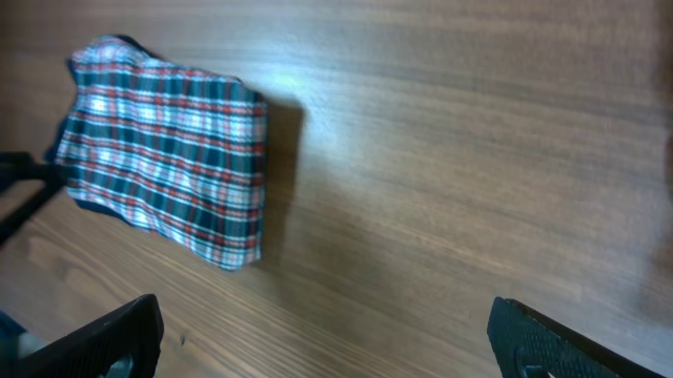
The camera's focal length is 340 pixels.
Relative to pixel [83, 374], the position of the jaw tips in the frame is higher.
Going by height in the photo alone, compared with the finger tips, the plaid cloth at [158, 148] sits higher.
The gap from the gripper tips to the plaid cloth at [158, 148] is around 41 centimetres.
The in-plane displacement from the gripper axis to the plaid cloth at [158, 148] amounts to 22 centimetres left and 6 centimetres down.
